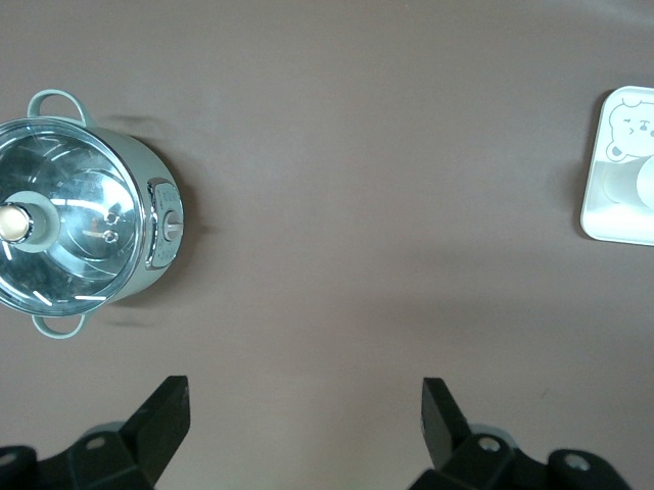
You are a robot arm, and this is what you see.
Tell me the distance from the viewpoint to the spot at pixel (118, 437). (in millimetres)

About 106 millimetres.

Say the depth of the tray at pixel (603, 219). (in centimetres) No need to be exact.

About 58 centimetres.

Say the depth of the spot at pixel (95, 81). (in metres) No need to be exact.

About 0.58 metres.

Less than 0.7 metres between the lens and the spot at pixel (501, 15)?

Yep.

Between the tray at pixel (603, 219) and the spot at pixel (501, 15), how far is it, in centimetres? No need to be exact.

About 33 centimetres.

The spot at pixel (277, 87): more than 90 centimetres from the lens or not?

Nope.

